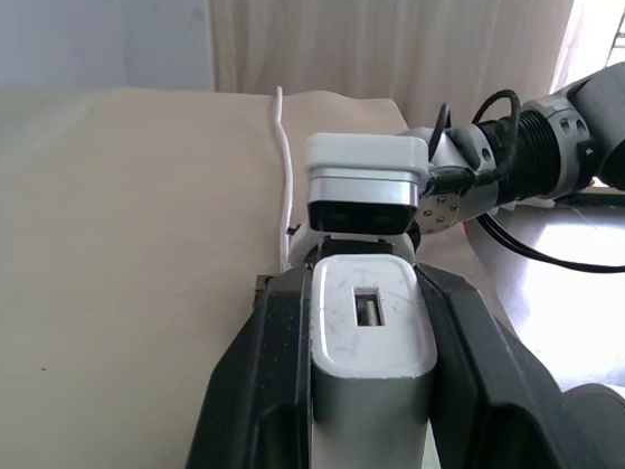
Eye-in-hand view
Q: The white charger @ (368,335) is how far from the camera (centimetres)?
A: Its depth is about 7.6 centimetres.
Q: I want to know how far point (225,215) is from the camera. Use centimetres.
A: 35.1 centimetres or so.
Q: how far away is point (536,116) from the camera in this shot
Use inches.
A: 10.7 inches from the camera.
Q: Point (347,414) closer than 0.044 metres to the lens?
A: no
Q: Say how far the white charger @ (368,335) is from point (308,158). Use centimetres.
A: I'd say 9.3 centimetres.
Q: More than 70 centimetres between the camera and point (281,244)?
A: no
